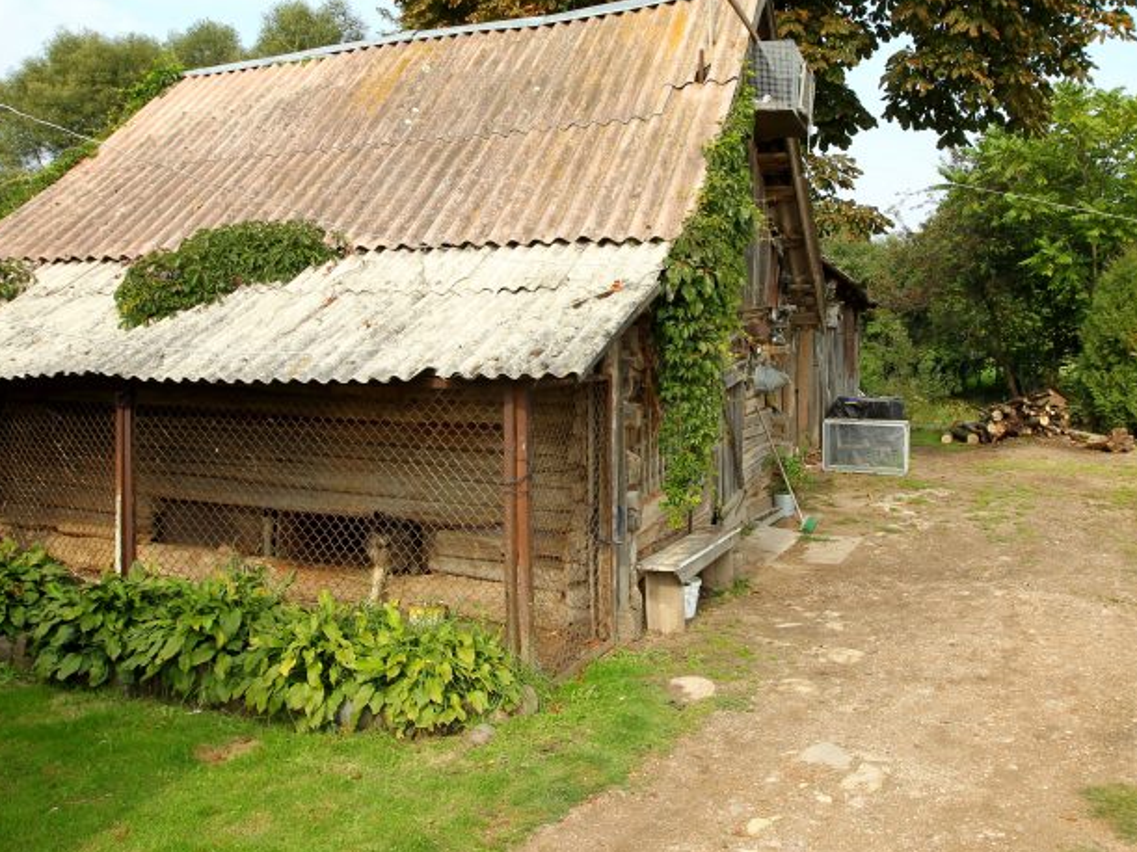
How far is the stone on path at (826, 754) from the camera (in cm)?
596.1
